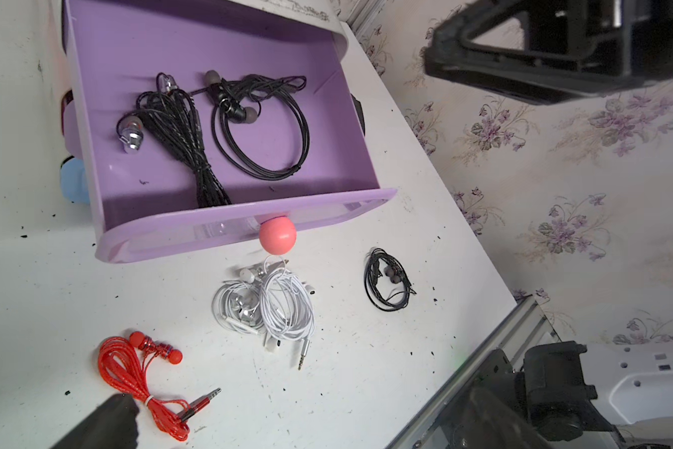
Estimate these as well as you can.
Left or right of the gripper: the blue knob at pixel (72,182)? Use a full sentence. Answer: To line up with the blue knob at pixel (72,182), the gripper must shift left.
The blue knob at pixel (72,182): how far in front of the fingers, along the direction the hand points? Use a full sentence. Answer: To be level with the blue knob at pixel (72,182), the gripper must still advance 20 centimeters.
